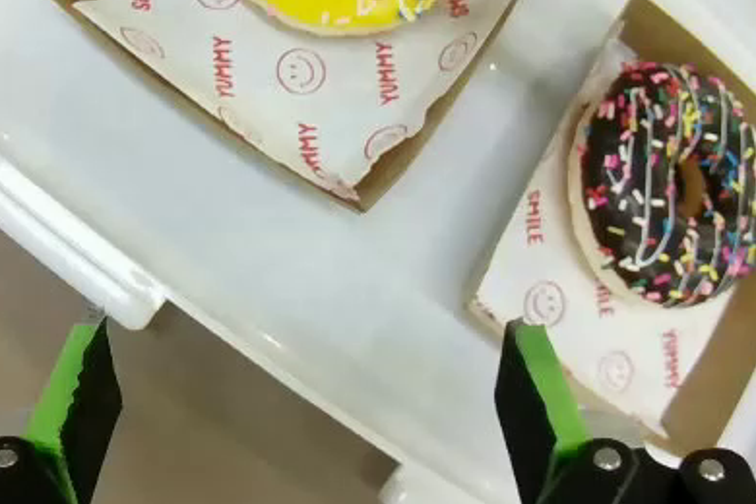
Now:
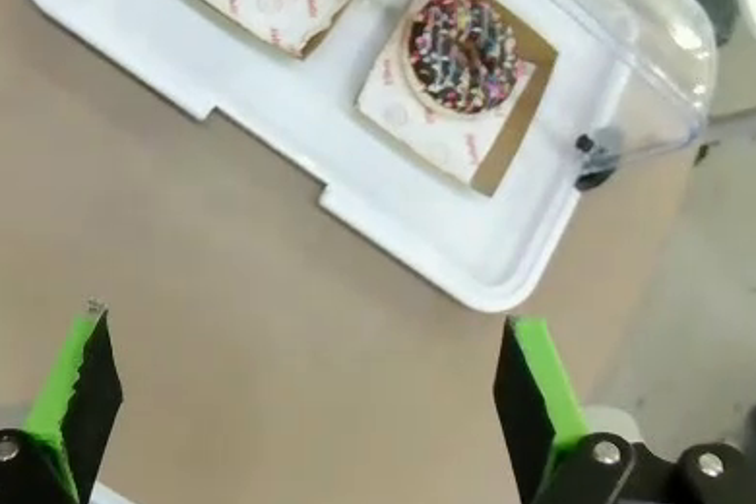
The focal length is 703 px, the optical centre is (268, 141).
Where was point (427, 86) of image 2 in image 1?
[619, 258]
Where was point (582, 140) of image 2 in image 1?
out of view
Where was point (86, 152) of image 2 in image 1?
out of view
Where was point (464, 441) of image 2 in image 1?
out of view
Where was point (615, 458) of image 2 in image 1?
on the gripper
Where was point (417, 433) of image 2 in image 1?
out of view
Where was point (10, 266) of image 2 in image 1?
out of view
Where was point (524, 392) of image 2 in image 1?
on the gripper
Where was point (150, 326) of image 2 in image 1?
out of view
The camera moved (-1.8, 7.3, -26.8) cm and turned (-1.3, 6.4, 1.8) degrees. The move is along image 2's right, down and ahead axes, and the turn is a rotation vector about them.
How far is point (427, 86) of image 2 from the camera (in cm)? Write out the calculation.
Same point in image 1: (619, 258)
Lens distortion: too large to triangulate
Depth ≈ 50.4 cm
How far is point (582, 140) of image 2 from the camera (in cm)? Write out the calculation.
Same point in image 1: out of view, so can't triangulate
Depth ≈ 51.2 cm
